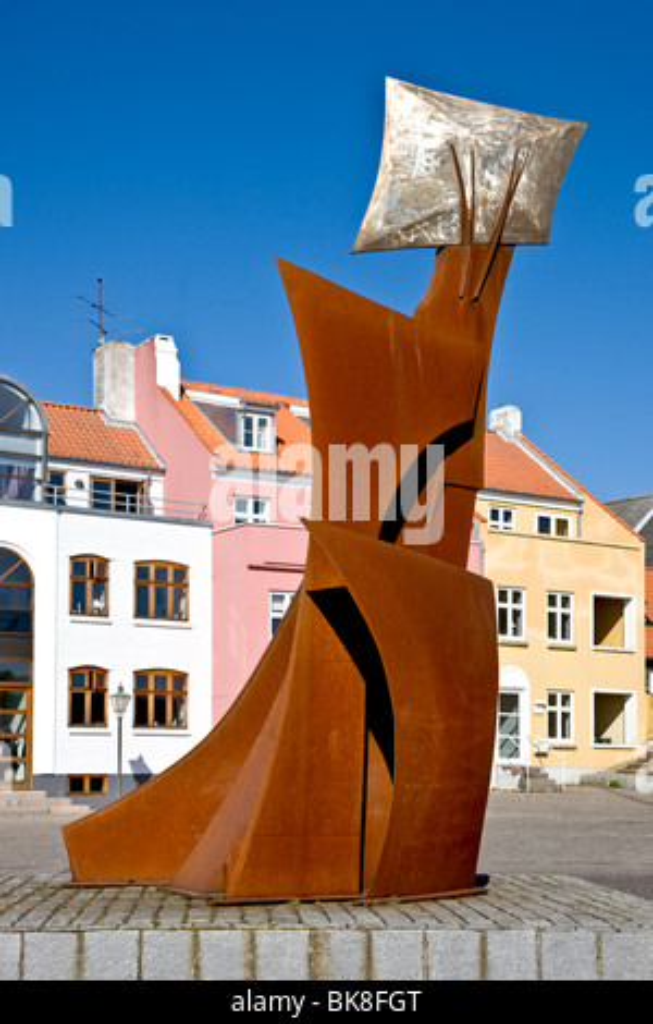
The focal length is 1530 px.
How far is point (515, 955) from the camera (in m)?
9.000
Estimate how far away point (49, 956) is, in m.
8.664
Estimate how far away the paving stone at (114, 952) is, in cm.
867.6
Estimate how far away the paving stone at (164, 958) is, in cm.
869.5
